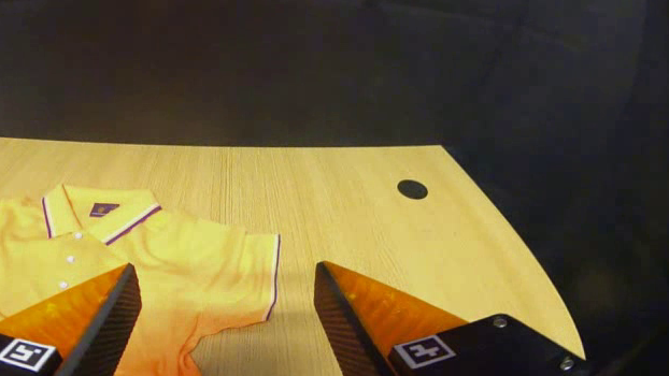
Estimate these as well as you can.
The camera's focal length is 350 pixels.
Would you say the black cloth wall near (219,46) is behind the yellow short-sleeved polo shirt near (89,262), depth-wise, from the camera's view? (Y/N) Y
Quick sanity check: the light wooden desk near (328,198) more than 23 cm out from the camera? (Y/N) Y
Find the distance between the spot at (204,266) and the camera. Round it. 35 cm
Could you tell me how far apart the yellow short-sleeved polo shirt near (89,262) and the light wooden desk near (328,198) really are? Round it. 32 cm
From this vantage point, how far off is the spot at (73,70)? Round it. 38 cm
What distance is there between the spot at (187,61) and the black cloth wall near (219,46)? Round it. 6 cm
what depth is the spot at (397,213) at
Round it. 47 cm
